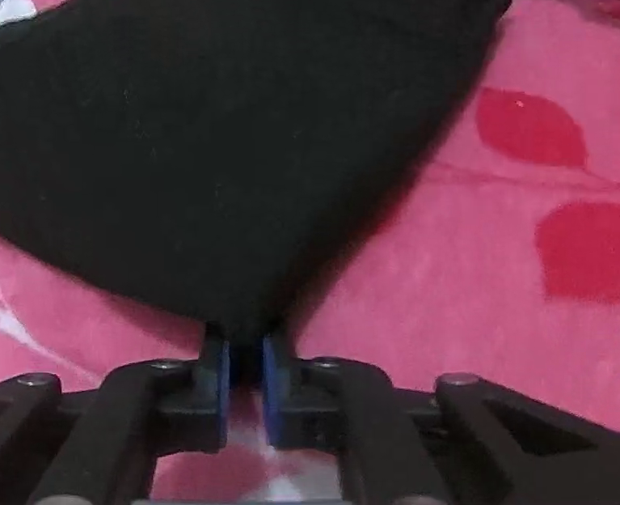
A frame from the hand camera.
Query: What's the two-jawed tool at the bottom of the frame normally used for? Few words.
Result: grasping and holding objects
Query: Quick one: depth of the black garment located at x=205, y=102? Roughly is fine.
Result: 23 centimetres
Query: Which is the far one, the surface at x=343, y=213 or the surface at x=533, y=486?
Result: The surface at x=343, y=213
Query: the depth at the pink bedspread located at x=601, y=288? Roughly is fine.
Result: 16 centimetres
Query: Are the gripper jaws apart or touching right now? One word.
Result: Apart
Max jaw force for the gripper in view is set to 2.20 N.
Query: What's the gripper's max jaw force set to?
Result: 2.20 N
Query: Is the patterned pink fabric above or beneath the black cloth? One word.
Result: Beneath
